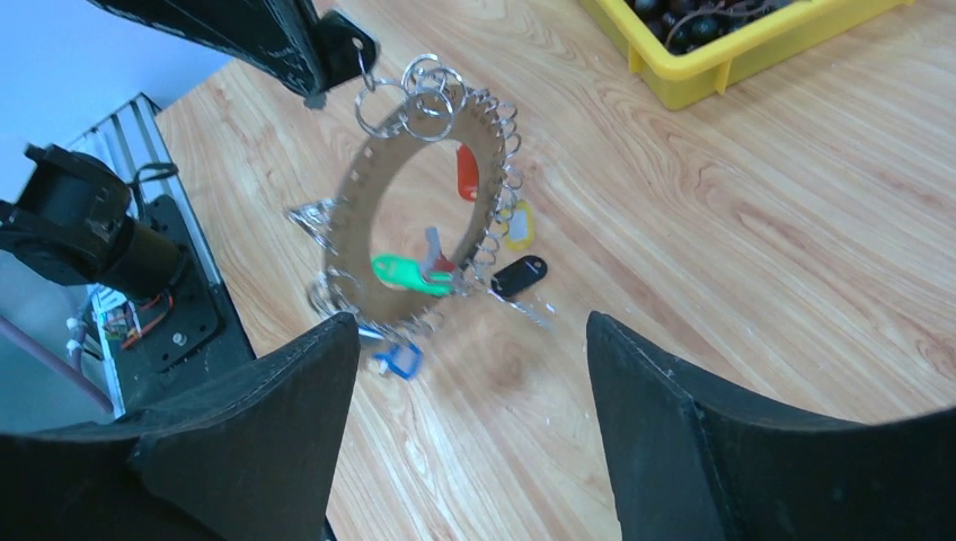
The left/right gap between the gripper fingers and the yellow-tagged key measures 4 cm to the right.
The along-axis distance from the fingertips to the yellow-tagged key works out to 18 cm.
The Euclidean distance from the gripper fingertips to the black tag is 21 cm.
